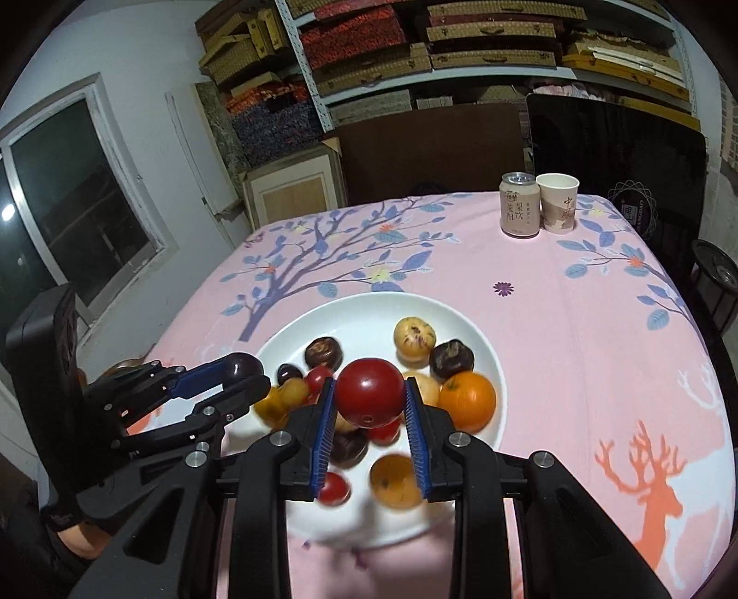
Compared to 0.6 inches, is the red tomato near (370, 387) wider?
yes
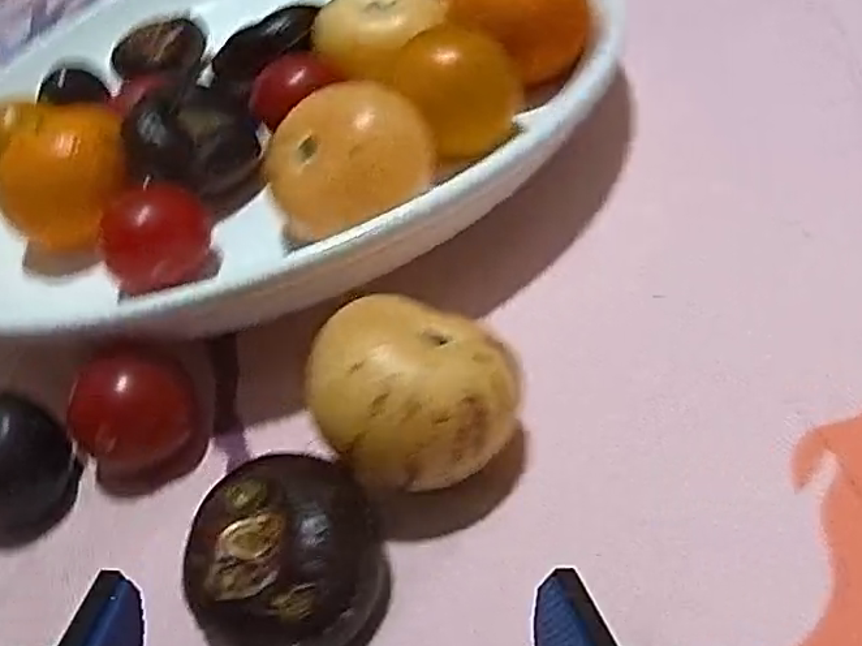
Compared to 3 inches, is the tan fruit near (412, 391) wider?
no
